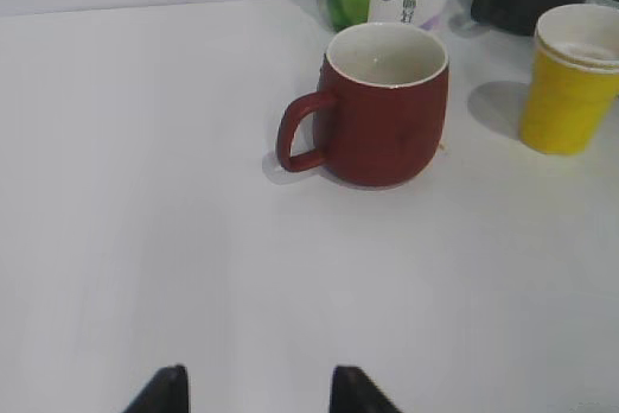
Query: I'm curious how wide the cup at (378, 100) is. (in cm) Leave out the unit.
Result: 8.4
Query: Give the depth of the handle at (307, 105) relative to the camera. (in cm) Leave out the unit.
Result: 37.7
